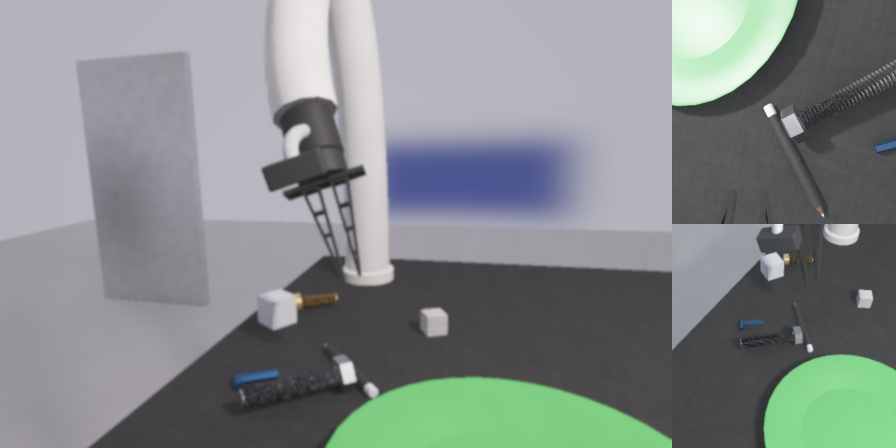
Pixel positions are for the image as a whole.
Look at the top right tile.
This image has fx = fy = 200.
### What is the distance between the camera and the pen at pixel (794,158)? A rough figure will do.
0.20 m.

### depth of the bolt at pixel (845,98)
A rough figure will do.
0.18 m.

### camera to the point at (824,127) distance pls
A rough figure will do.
0.20 m.

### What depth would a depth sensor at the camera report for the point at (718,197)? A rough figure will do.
0.23 m.

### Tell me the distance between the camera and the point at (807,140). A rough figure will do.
0.21 m.

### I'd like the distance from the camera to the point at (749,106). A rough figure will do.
0.22 m.

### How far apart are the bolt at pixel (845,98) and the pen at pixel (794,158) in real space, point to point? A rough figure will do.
0.07 m.

